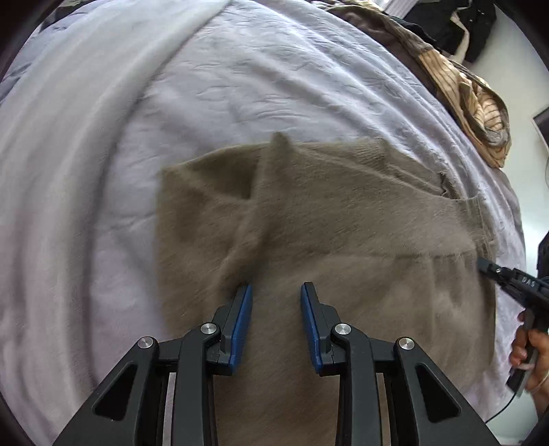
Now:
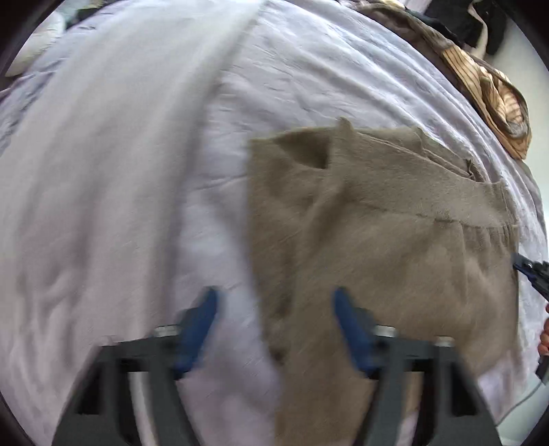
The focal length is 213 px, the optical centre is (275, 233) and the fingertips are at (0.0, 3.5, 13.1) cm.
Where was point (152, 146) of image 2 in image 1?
[66, 179]
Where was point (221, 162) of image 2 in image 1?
[132, 197]
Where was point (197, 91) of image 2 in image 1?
[119, 109]
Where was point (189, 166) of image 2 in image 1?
[99, 203]
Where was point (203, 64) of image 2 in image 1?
[134, 74]
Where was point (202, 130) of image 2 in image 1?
[116, 158]
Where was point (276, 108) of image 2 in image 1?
[201, 123]
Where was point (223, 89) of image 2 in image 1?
[147, 104]
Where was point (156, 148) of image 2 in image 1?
[69, 182]
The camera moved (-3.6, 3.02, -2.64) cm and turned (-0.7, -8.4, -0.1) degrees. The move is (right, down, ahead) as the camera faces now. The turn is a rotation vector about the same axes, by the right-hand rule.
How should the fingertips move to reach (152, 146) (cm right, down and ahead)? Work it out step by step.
Match in image 1: (66, 179)
Lens distortion: significant, but it mostly cancels in the depth
Without the rotation = (66, 179) rotated by (0.7, 8.4, 0.1) degrees = (120, 182)
Shift in y = 182 - 146 = 36 px
Pixels from centre = 182 - 233 = -51 px
Depth = (focal length · move down - pixels from centre · move ahead) / shift = (213 · 3.02 - (-51) · (-2.64)) / 36 = (643.26 - 134.64) / 36 = 508.62 / 36 = 14.1 cm
Right of the camera ≈ -10.1 cm
Down from the camera ≈ -7.1 cm
Offset = (right, down, depth) - fingertips = (-10.1, -7.1, 14.1) - (0.0, 3.5, 13.1) = (-10.1, -10.6, 1.0) cm
Between the fingers? no
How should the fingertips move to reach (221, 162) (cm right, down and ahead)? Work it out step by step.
Match in image 1: (132, 197)
Lens distortion: too large to triangulate
Depth ≈ 15.7 cm
Right of the camera ≈ -4.3 cm
Down from the camera ≈ -5.6 cm
Offset = (right, down, depth) - fingertips = (-4.3, -5.6, 15.7) - (0.0, 3.5, 13.1) = (-4.3, -9.1, 2.6) cm
Between the fingers? no
